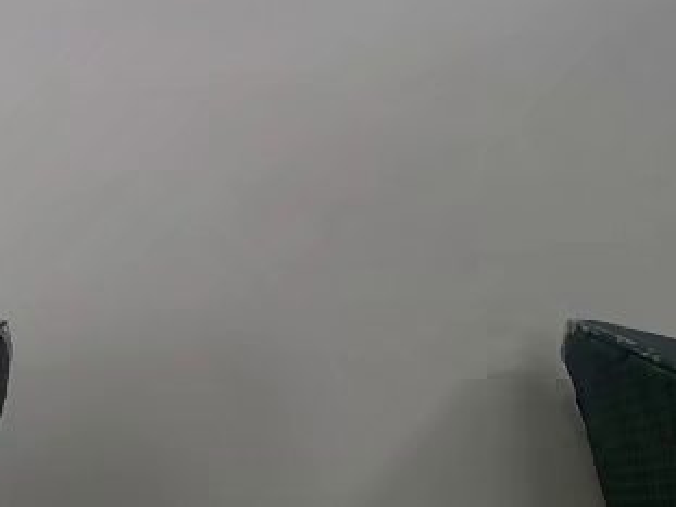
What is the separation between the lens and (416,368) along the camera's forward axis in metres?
0.11

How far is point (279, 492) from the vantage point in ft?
0.33

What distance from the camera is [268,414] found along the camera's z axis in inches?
4.14

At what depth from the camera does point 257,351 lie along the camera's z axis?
0.11 meters

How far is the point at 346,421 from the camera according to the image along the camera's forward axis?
105mm

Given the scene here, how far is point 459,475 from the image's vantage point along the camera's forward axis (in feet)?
0.34
